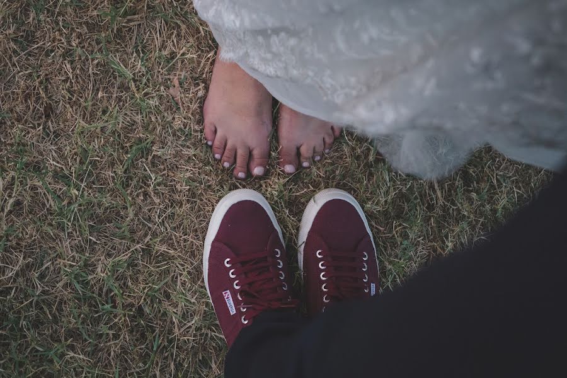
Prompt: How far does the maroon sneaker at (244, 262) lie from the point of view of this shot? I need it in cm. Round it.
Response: Roughly 63 centimetres.

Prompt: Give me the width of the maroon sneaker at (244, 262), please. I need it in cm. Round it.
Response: Roughly 11 centimetres.

